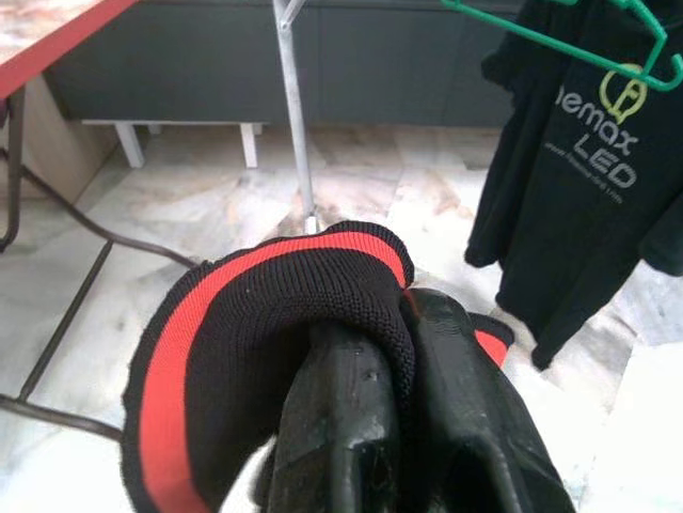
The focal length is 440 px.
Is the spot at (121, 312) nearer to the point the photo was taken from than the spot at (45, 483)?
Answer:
No.
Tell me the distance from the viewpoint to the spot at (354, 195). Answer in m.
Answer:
1.361 metres.
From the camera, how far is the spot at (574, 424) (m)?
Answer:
0.871 metres.
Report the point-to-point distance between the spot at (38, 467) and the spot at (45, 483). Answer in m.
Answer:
0.035 metres.
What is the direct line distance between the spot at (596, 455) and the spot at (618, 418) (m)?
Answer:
0.105 metres.
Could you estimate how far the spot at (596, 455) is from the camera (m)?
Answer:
0.835 metres.
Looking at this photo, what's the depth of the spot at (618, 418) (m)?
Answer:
0.884 metres.
